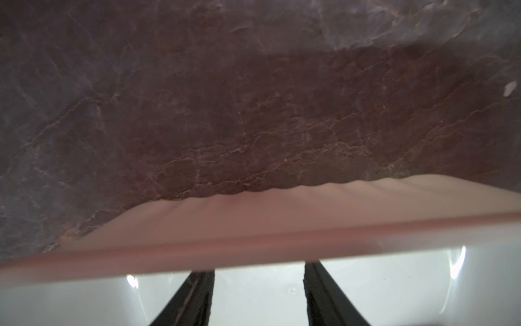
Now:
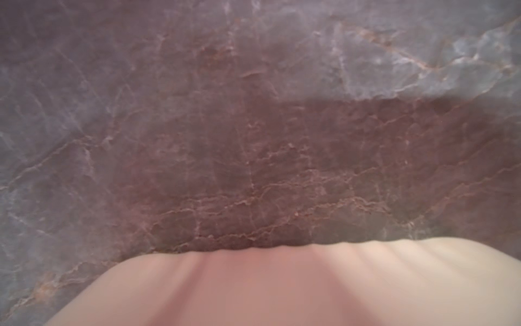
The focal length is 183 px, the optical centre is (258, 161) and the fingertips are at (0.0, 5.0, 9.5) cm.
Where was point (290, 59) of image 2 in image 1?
[273, 12]
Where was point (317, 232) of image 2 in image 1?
[305, 176]
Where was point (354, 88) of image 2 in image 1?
[333, 38]
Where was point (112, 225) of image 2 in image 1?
[123, 175]
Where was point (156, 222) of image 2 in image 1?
[161, 171]
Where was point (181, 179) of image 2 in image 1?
[181, 130]
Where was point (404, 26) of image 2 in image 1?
out of view
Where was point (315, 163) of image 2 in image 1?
[300, 111]
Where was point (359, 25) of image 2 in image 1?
out of view
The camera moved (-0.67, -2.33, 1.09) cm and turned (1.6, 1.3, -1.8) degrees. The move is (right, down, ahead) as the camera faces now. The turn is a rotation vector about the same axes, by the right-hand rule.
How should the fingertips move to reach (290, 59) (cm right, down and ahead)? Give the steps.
Match in image 1: (273, 12)
Lens distortion: small, but non-square pixels can throw off triangulation
Depth ~ 8.2 cm
Right of the camera ~ 1.4 cm
Down from the camera ~ -4.3 cm
From the fingertips = (right, down, depth) - fingertips = (1.4, -4.3, 8.2) - (0.0, 5.0, 9.5) = (1.4, -9.3, -1.3) cm
Between the fingers? no
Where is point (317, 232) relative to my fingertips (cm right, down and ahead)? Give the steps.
Match in image 1: (305, 176)
Lens distortion: small
Corrected for the turn = (305, 176) rotated by (-1.6, -1.3, 1.8) degrees = (300, 182)
Disparity in y = 182 - 232 = -50 px
Pixels from centre = 182 - 161 = 21 px
Depth = (focal length * move down - pixels from centre * move ahead) / disparity = (183 * (-2.33) - 21 * 1.09) / (-50) = (-426.39 - 22.89) / (-50) = -449.28 / (-50) = 9.0 cm
Right of the camera ~ 2.9 cm
Down from the camera ~ 3.3 cm
From the fingertips = (right, down, depth) - fingertips = (2.9, 3.3, 9.0) - (0.0, 5.0, 9.5) = (2.9, -1.7, -0.5) cm
Between the fingers? no
